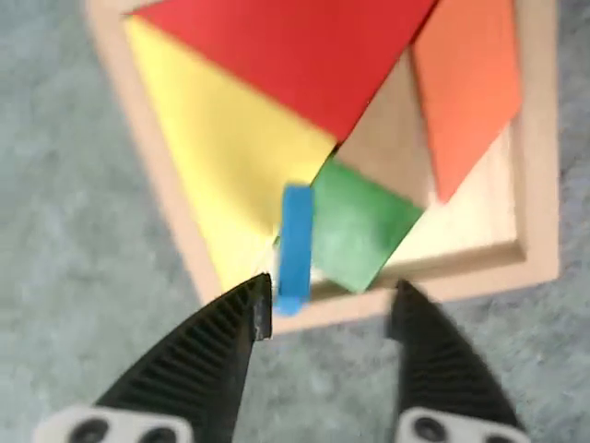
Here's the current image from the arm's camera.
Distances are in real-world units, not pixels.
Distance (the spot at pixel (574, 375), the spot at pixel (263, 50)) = 17 cm.
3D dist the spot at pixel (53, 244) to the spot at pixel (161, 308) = 5 cm.
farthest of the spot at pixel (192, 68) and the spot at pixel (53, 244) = The spot at pixel (53, 244).
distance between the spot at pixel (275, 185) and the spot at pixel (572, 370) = 14 cm.
